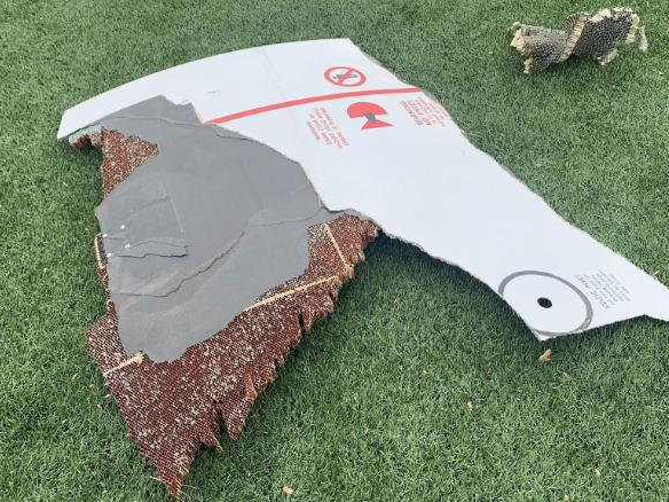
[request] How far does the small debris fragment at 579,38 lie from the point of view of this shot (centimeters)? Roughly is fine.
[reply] roughly 177 cm
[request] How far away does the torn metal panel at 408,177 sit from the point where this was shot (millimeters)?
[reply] roughly 1473 mm
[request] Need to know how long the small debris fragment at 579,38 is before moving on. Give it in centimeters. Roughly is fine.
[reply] roughly 30 cm
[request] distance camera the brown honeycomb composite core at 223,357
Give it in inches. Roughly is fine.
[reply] roughly 48 in
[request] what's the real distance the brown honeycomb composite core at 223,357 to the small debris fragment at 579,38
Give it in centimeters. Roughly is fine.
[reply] roughly 109 cm
